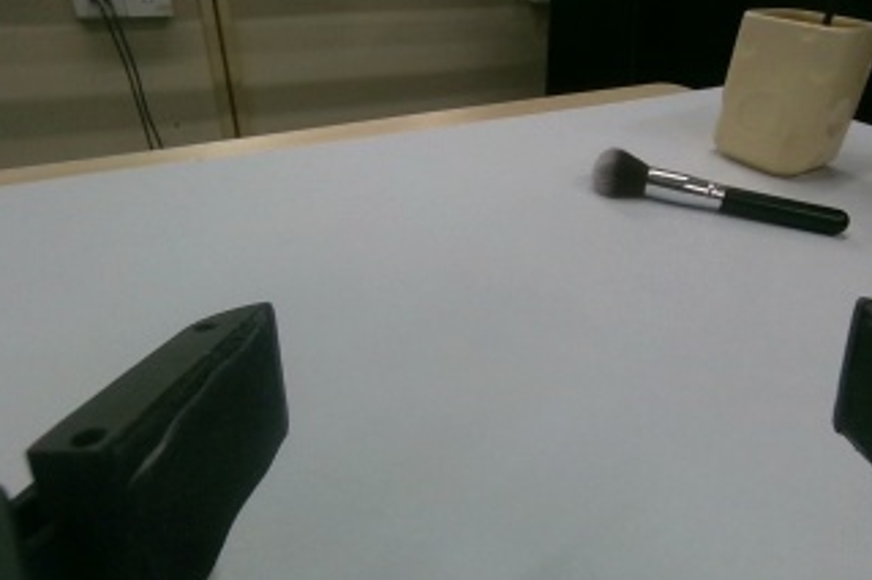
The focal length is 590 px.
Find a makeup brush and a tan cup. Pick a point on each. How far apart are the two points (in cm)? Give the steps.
Makeup brush: at (622, 172), depth ≈ 39.4 cm
Tan cup: at (805, 61), depth ≈ 40.9 cm
Offset across the image ≈ 15.4 cm
Depth offset = 40.9 - 39.4 = 1.5 cm
Distance = √(offset across the image² + depth offset²) = √(15.4² + 1.5²) = 15.5 cm
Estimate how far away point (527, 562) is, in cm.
17.6
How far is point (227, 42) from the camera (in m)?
1.367
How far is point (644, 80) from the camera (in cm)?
151.0
